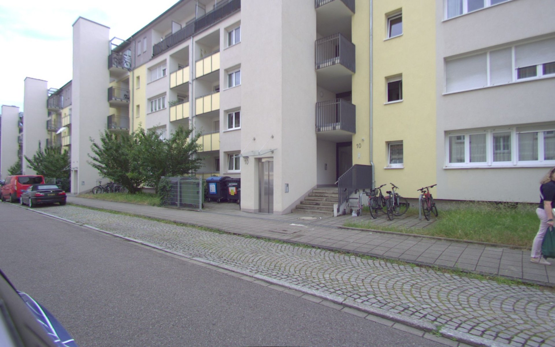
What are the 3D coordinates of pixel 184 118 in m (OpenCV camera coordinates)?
(-7.04, -4.16, 22.87)

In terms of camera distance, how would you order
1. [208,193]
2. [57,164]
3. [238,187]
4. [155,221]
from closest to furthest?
[155,221] < [238,187] < [208,193] < [57,164]

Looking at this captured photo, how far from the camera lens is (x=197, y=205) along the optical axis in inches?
524

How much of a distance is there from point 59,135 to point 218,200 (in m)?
44.4

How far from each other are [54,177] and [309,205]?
3458cm

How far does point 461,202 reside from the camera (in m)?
10.8

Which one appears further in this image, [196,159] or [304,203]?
[196,159]

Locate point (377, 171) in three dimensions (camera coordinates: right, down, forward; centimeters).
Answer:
(461, -7, 1267)

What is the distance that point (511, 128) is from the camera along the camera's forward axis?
1000 centimetres

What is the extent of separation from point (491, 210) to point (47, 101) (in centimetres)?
5601

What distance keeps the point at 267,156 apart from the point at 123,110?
84.4 ft

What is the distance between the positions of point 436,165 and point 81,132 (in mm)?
29216

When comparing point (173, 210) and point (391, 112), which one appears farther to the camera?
point (173, 210)

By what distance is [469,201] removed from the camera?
10643 mm

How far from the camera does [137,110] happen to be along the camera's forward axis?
28426 millimetres

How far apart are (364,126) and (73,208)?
16.6 m

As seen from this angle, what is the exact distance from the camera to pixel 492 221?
7.23 meters

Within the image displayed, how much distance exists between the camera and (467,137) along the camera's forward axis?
1087 centimetres

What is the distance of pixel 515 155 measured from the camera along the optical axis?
32.5ft

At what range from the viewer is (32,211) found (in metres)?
15.2

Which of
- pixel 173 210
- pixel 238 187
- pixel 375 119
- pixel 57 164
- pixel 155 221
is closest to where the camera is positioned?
pixel 155 221

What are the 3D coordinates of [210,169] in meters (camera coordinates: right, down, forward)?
(-5.03, -0.24, 22.88)
